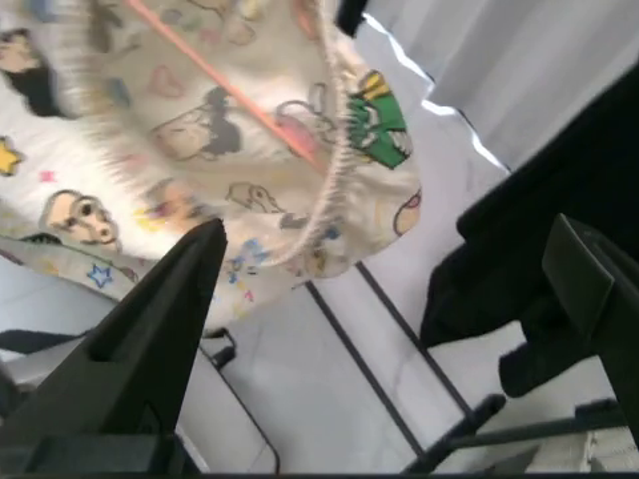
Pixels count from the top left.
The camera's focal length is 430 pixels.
**In this picture, how far from the camera is the spot at pixel (626, 447)?
[A] 17.7 inches
[B] 27.0 inches**
[B]

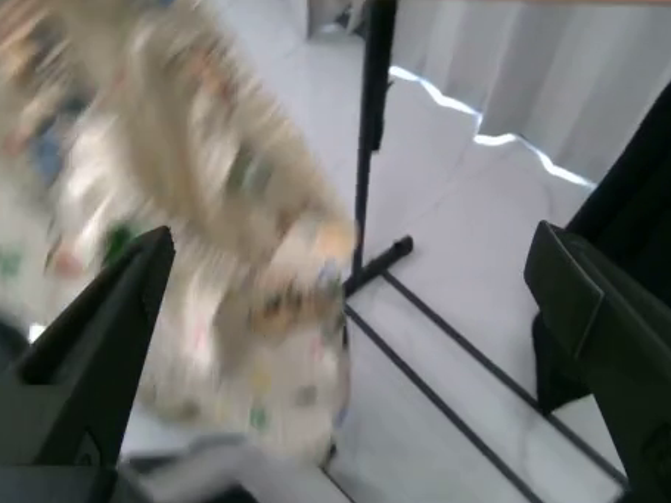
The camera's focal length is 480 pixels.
**In this picture, how far from the camera is the spot at pixel (418, 233)?
[A] 114.3 inches
[B] 53.2 inches
[C] 24.8 inches
[D] 245.3 inches**
[B]

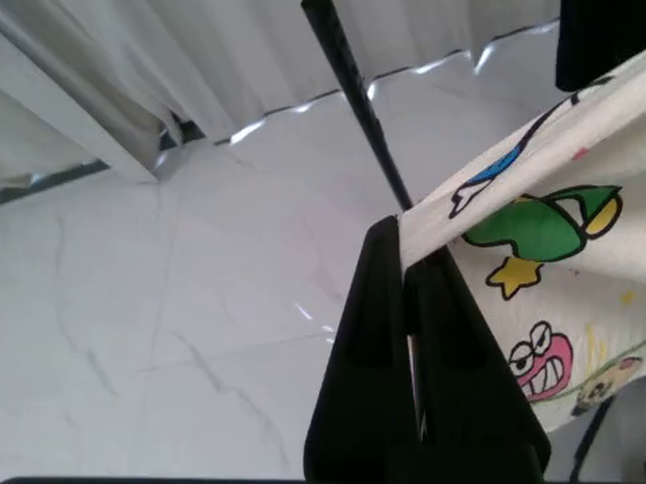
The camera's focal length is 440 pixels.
**In this picture, how far from the camera is the spot at pixel (494, 61)?
[A] 99.8 inches
[B] 54.8 inches**
[B]

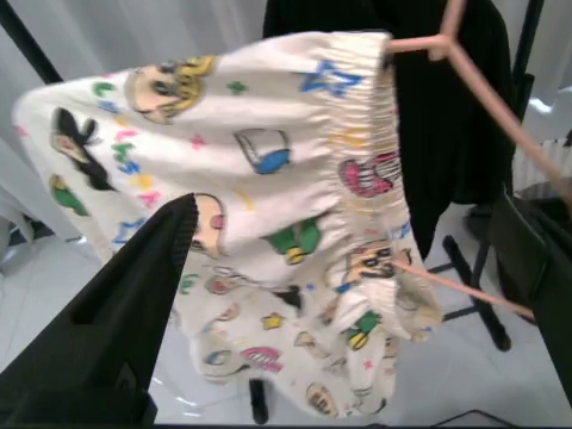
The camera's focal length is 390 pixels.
**In this picture, how far from the camera is the spot at pixel (35, 185)?
[A] 39.3 inches
[B] 57.2 inches**
[B]

